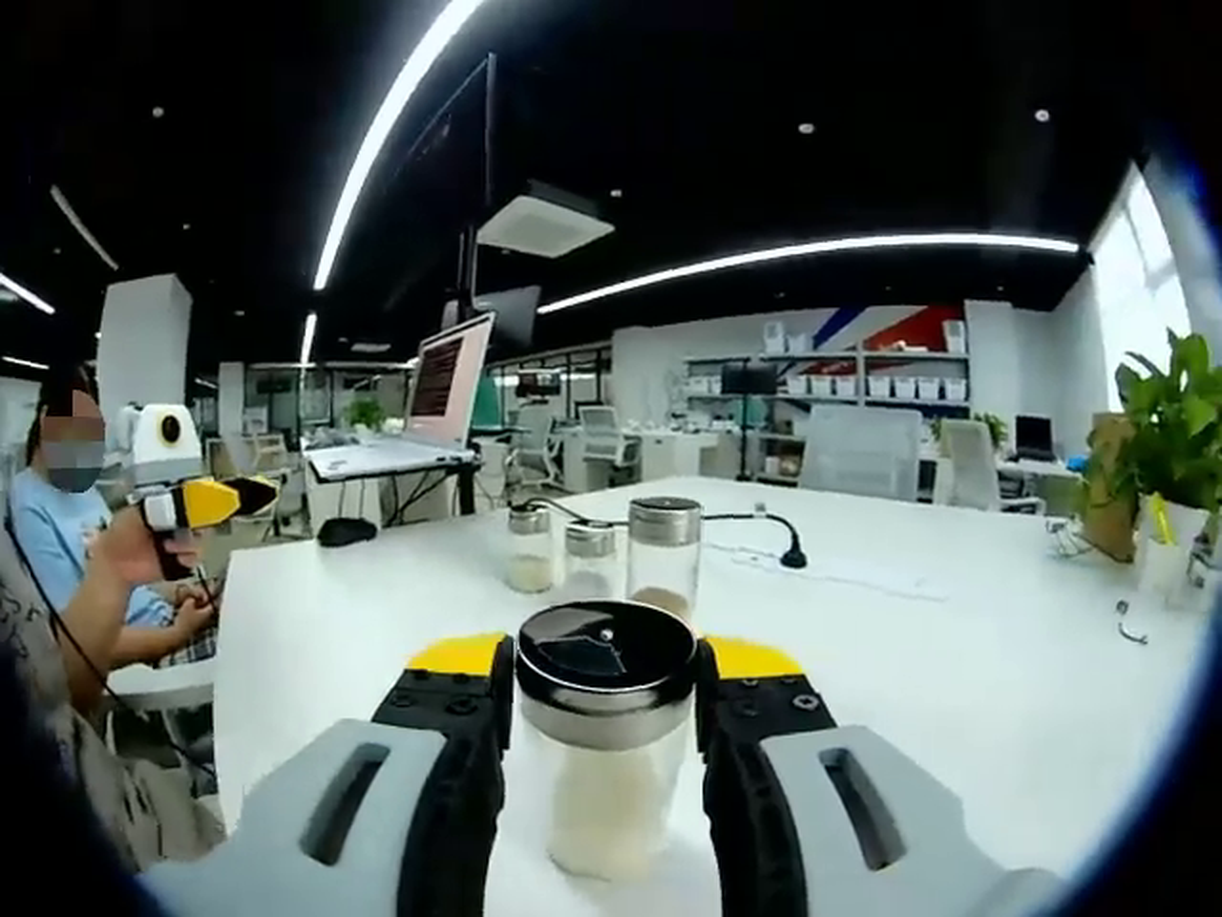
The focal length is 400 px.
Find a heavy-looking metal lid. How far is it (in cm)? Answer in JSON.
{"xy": [604, 669], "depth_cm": 10.1}
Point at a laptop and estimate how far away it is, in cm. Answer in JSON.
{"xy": [434, 430], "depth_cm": 72.9}
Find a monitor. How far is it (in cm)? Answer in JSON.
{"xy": [451, 354], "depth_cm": 73.5}
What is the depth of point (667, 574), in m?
0.28
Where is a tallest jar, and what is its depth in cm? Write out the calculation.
Location: (663, 524)
Opposite edges: (628, 556), (698, 560)
Size in the image = √((698 − 628)² + (560 − 556)²) = 70 px
Physical size ≈ 5.2 cm
Depth = focal length × physical size / size in the image = 400 × 5.2 / 70 = 29.7 cm
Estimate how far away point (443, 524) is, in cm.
65.4
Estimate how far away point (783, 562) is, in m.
0.47
